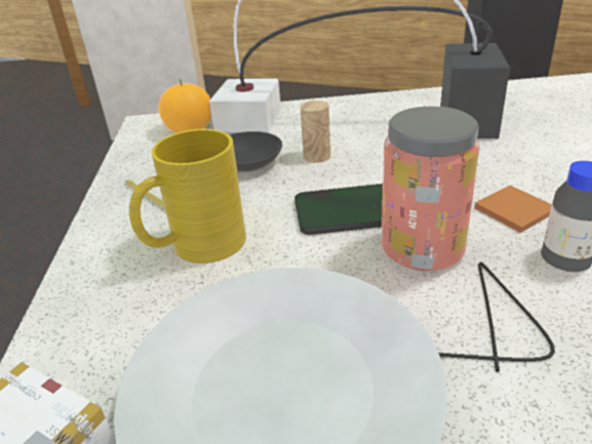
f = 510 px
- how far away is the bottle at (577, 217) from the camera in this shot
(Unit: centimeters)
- The bottle at (577, 217) sits 41.6 cm from the camera.
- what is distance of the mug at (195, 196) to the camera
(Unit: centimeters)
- In this image, the depth of the mug at (195, 196) is roughly 44.8 cm.
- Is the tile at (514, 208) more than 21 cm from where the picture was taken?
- Yes
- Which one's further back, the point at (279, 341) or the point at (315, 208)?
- Between the point at (279, 341) and the point at (315, 208), the one lying at greater depth is the point at (315, 208).
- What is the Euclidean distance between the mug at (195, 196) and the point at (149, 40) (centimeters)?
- The estimated distance from the point at (149, 40) to the mug at (195, 196) is 253.6 cm.
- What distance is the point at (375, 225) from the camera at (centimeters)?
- The distance from the camera to the point at (375, 225) is 51.5 cm.
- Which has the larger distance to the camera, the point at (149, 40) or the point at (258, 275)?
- Of the pair the point at (149, 40) and the point at (258, 275), the one farther out is the point at (149, 40).
